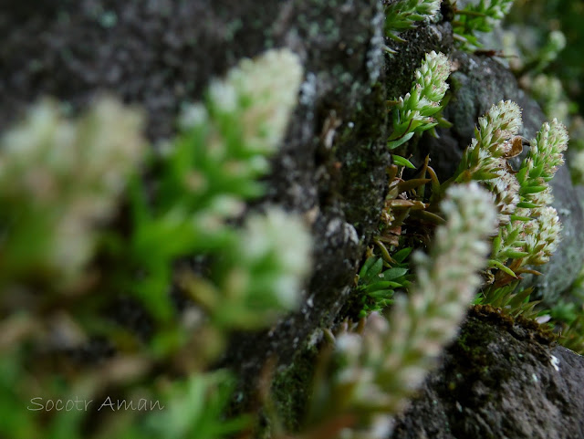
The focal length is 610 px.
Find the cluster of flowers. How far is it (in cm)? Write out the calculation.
Location: (420, 312)
Edge pixels: (349, 436), (489, 193)
Span in pixels = sqrt((489 - 349)^2 + (436 - 193)^2) = 280 px
Physical span: about 8.4 cm
Depth = focal length * physical span / span in pixels = 610 * 8.4 / 280 = 18.3 cm
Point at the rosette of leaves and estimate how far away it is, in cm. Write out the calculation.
Location: (421, 99)
Edge pixels: (391, 149), (444, 55)
Span in pixels = sqrt((444 - 391)^2 + (149 - 55)^2) = 108 px
Physical span: about 5.3 cm
Depth = focal length * physical span / span in pixels = 610 * 5.3 / 108 = 29.9 cm
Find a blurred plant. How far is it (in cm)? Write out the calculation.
Location: (211, 176)
Edge pixels: (141, 300), (284, 50)
Span in pixels = sqrt((284 - 141)^2 + (300 - 50)^2) = 288 px
Physical span: about 7.5 cm
Depth = focal length * physical span / span in pixels = 610 * 7.5 / 288 = 15.9 cm
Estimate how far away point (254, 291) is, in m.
0.153
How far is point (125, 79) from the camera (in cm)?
17.2
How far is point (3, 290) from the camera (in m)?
0.142
